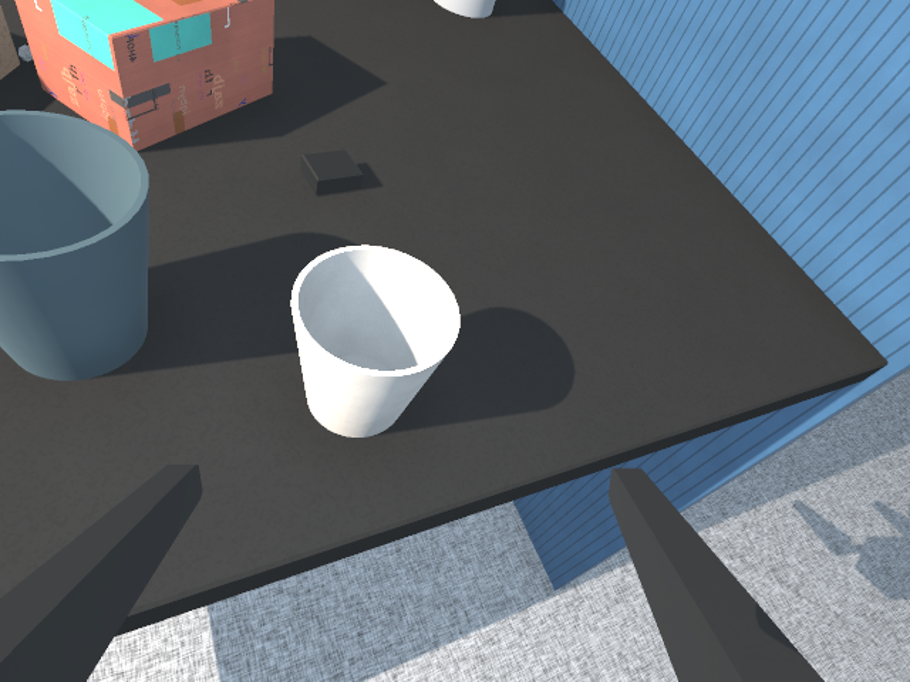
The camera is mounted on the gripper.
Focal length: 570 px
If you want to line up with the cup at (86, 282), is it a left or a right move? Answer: I'd say left.
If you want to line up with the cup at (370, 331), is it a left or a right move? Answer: I'd say left.
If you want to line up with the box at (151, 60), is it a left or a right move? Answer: I'd say left.
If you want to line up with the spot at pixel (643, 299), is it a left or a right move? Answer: I'd say right.
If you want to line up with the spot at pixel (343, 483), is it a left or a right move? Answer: I'd say left.
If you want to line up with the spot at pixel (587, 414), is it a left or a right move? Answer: I'd say right.
